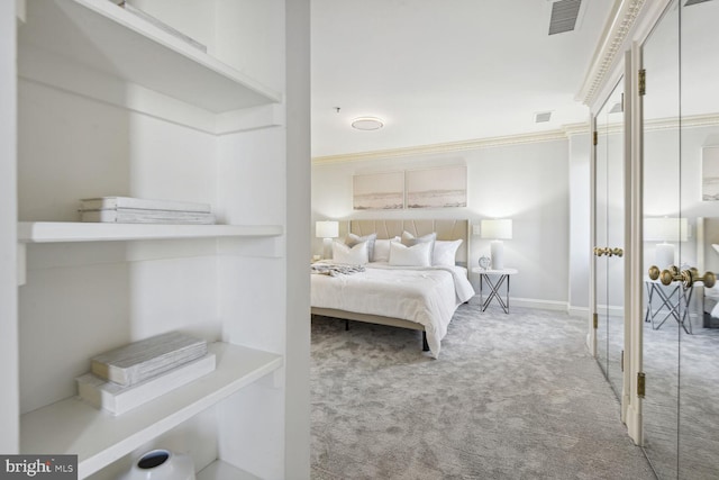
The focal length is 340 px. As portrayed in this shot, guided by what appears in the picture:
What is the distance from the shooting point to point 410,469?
1.65m

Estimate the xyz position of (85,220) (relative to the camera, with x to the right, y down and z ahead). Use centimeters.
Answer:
(-58, -4, 72)

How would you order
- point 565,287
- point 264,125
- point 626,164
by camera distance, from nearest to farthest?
point 264,125, point 626,164, point 565,287

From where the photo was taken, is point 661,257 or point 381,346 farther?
point 381,346

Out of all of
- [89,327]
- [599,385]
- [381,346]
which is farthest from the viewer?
[381,346]

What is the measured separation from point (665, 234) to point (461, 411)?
4.83 feet

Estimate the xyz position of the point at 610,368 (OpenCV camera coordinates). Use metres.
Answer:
(1.86, 0.95, 2.53)

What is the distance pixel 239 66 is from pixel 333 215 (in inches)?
203

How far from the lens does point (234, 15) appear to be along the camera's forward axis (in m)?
1.05

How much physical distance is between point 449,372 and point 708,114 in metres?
2.20

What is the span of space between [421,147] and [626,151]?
359cm

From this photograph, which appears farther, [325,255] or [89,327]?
[325,255]

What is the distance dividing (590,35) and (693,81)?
54.9 inches

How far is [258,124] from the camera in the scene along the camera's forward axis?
1.00m

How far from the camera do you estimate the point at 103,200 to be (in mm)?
681

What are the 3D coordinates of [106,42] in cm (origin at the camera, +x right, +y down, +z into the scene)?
(-49, -38, 66)

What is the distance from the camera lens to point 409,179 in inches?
218

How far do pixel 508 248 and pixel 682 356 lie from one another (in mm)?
3727

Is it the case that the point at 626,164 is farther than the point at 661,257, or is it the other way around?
the point at 626,164

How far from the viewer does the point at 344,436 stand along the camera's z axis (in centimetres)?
191

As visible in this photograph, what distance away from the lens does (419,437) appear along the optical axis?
6.22 feet

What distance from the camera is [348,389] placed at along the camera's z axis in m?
2.45

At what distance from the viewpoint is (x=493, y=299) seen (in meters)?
5.01
